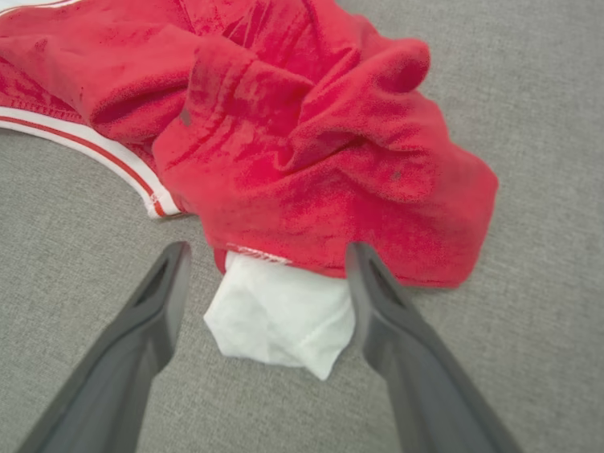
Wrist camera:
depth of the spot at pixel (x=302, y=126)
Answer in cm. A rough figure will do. The camera is 12 cm from the spot at pixel (x=302, y=126).
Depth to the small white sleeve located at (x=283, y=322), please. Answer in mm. 150 mm, roughly.
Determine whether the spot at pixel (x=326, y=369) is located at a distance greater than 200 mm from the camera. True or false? false
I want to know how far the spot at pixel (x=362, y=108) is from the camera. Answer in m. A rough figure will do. That's 0.12 m.
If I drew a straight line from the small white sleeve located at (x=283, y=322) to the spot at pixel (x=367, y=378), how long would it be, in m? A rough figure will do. I'd say 0.05 m.
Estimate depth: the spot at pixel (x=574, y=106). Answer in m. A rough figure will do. About 0.22 m from the camera.
